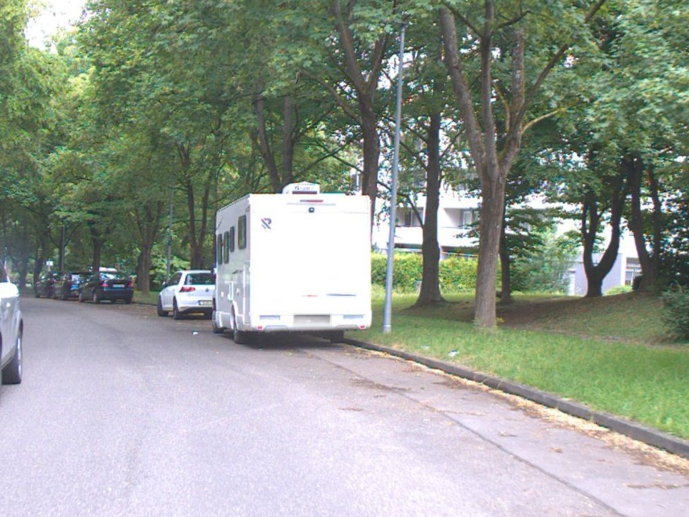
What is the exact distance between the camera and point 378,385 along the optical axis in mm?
15057

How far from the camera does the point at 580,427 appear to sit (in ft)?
36.9

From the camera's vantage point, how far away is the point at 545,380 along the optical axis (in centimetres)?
1393

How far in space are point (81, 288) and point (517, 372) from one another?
4360cm

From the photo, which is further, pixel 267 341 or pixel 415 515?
pixel 267 341

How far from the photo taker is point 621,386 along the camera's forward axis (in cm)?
1280

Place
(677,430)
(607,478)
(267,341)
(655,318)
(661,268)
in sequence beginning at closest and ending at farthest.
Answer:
(607,478), (677,430), (267,341), (655,318), (661,268)

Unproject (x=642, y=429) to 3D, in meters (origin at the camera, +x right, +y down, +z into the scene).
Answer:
(2.68, 1.47, 10.53)

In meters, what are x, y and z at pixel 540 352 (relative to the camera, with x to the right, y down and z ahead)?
(2.91, 1.33, 17.36)

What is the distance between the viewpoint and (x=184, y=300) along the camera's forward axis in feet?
114

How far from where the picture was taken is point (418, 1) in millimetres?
16508

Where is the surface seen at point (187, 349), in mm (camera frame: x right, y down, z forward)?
(-2906, 1598, 21180)

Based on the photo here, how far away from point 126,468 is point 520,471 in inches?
119

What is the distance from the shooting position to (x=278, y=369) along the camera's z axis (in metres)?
17.3

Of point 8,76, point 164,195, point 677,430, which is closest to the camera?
point 677,430

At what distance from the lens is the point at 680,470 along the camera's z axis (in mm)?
8932

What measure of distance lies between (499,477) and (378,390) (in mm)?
5918

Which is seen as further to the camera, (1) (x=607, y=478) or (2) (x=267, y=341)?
(2) (x=267, y=341)

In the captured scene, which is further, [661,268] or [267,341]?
[661,268]

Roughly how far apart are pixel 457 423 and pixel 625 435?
5.29 feet

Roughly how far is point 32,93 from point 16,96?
0.91m

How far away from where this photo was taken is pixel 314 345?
22.6 meters

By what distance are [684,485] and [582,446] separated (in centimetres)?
181
